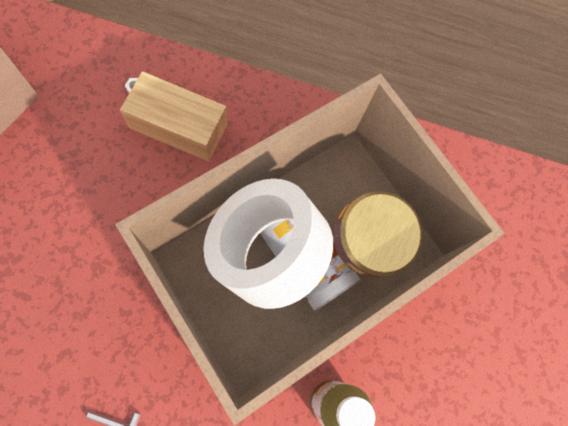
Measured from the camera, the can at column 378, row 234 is 0.479 meters away.
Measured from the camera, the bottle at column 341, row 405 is 0.412 meters away.
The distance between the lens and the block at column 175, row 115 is 0.548 meters.
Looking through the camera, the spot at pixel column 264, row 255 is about 0.557 meters away.
